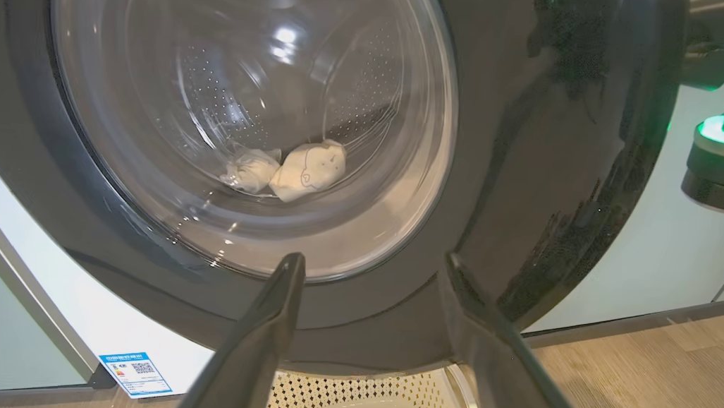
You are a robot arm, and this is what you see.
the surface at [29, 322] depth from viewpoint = 436 mm
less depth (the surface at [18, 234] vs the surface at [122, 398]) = The surface at [18, 234]
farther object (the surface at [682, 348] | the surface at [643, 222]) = The surface at [682, 348]
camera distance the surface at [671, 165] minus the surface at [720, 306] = -263 mm
